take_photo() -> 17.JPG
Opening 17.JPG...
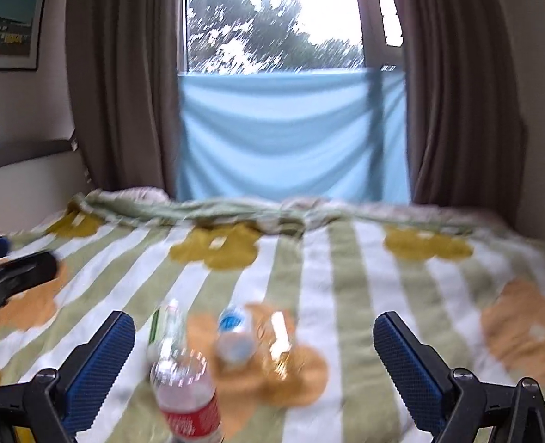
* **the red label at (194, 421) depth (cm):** 22
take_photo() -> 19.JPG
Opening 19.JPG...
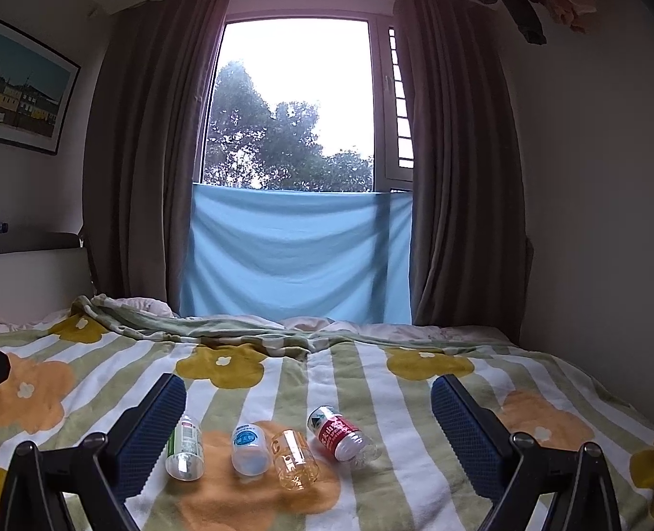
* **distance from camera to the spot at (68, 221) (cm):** 100
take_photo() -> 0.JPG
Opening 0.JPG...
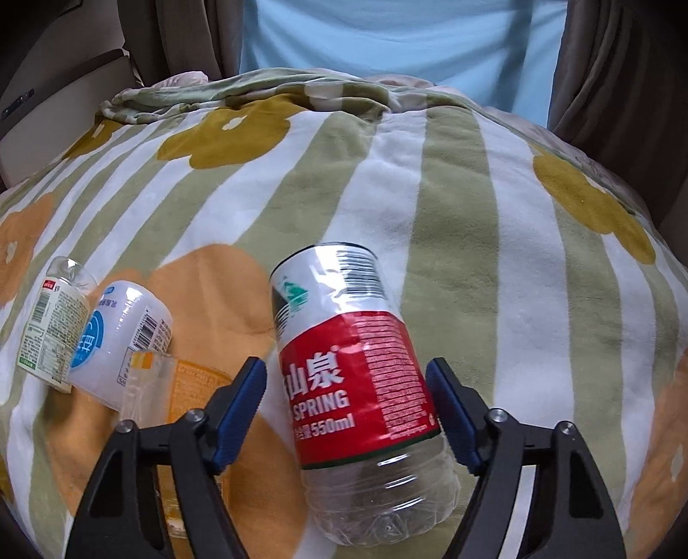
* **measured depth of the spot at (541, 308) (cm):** 16
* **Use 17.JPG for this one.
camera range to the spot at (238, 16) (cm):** 112
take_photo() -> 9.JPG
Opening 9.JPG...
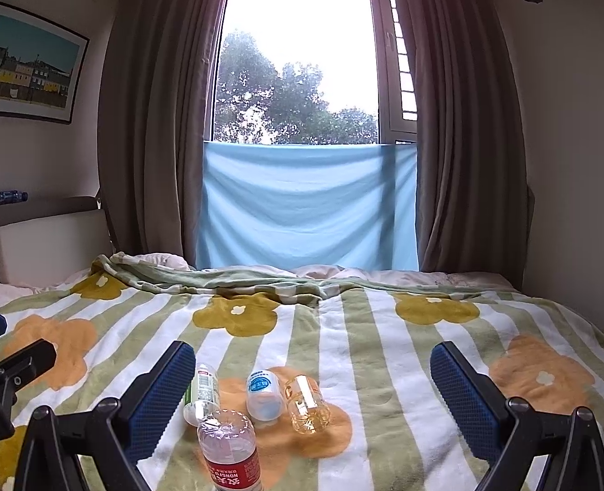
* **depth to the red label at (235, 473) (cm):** 22
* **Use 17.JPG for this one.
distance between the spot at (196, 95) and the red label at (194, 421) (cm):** 131
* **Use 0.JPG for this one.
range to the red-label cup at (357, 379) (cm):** 9
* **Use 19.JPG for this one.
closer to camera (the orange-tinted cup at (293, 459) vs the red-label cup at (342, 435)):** orange-tinted cup
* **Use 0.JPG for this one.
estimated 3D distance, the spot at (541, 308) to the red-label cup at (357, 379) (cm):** 17
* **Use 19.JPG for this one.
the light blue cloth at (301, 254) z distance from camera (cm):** 135
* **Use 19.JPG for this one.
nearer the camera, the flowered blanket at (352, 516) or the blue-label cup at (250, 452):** flowered blanket
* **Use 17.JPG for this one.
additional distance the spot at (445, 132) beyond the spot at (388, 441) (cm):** 71
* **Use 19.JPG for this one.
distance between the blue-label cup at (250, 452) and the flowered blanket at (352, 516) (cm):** 18
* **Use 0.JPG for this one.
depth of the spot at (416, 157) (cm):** 26
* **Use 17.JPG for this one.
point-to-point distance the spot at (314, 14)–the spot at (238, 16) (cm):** 37
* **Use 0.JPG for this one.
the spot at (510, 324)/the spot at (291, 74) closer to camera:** spot at (510, 324)
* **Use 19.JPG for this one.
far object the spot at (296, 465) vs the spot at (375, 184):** spot at (375, 184)
